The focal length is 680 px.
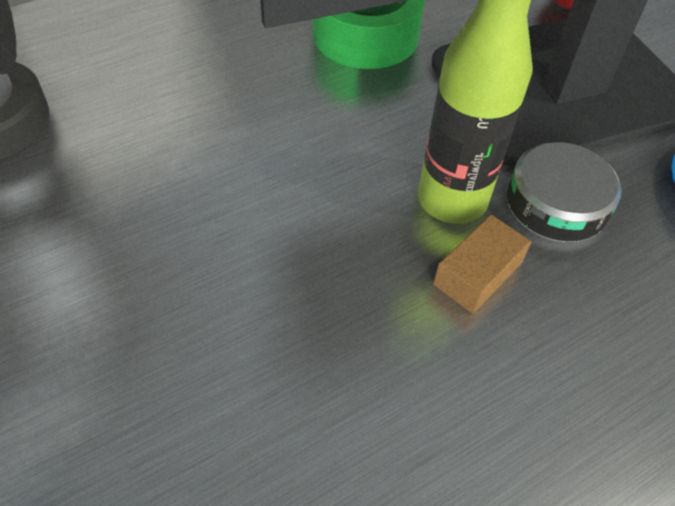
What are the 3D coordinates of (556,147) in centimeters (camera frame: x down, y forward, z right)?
(-8.8, 56.2, 18.1)

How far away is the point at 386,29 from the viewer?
632mm

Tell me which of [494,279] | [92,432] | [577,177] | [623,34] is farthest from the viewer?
[623,34]

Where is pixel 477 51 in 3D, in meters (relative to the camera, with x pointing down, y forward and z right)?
(-0.129, 0.433, 0.090)

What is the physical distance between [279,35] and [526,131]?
26.9 centimetres

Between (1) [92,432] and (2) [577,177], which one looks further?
(2) [577,177]

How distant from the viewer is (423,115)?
0.630 meters

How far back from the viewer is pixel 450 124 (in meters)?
0.479

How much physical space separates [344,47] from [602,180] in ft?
0.891

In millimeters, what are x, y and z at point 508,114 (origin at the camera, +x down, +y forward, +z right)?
(-95, 465, 117)

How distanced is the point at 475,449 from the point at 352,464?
81mm

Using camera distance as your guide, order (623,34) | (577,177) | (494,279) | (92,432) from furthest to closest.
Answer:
(623,34) → (577,177) → (494,279) → (92,432)

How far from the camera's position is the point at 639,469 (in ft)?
1.440

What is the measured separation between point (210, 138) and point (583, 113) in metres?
0.341

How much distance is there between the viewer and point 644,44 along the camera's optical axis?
69.0cm

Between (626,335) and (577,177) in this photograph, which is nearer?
(626,335)

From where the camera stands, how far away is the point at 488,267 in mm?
493

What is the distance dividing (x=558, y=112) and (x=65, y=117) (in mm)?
449

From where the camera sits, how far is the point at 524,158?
552 millimetres

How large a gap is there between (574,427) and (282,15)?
1.142ft

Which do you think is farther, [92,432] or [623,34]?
[623,34]

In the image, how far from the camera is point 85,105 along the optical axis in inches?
24.48

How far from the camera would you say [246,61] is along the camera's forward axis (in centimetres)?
66.7
